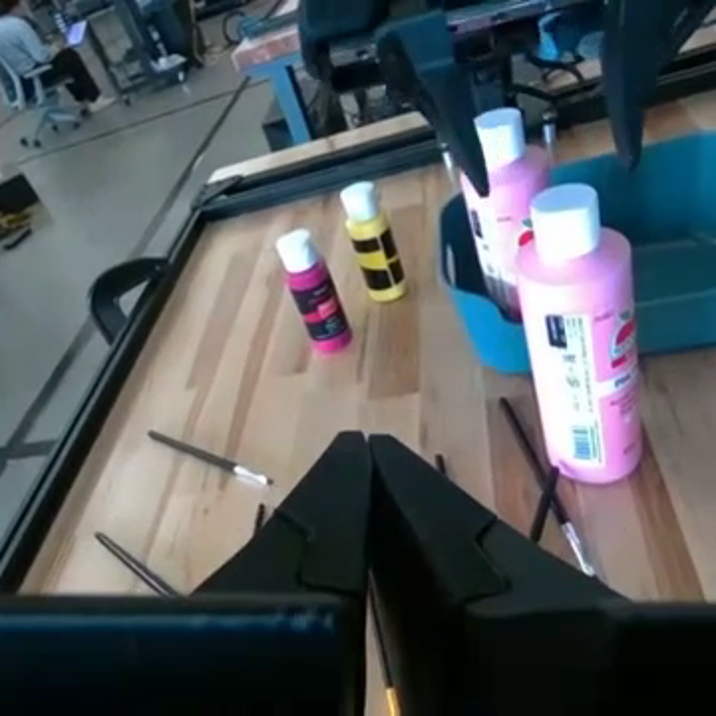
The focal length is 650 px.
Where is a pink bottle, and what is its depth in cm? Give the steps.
Location: (577, 271)
Edge pixels: (527, 338), (636, 329)
Span in the image = √((636 - 527)² + (338 - 329)²) = 109 px
Actual span ≈ 4.7 cm
Distance from the camera = focal length · actual span / span in the image = 650 · 4.7 / 109 = 28.0 cm
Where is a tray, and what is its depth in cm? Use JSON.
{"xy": [715, 241], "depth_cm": 45.4}
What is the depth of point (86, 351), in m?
2.556
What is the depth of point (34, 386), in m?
2.462
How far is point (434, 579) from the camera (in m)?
0.067
